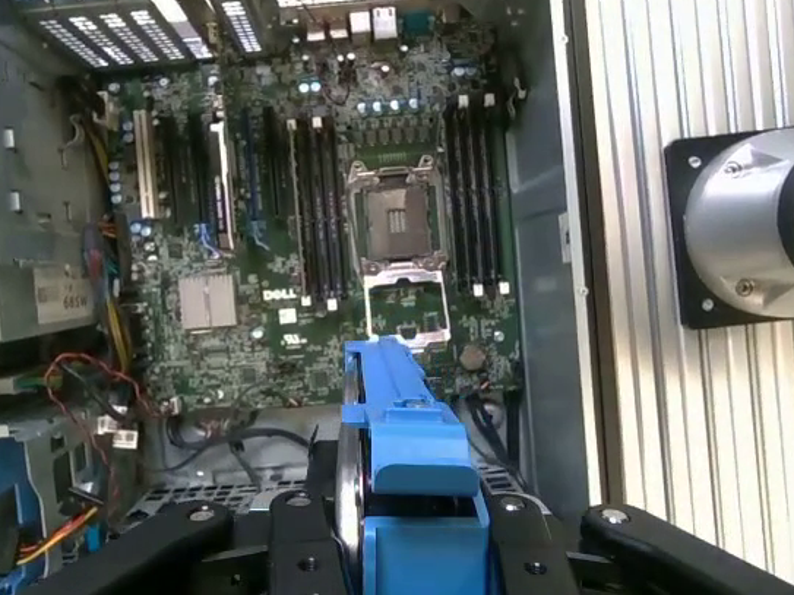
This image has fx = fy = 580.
How far off is the motherboard from whoever took this picture? Answer in millimeters. Number only.

469

Let's figure out how wide the motherboard is. Answer in millimeters. Number only.

309

How far into the scene is the blue bracket, counting from the camera? Answer in millimeters. Number only.

104

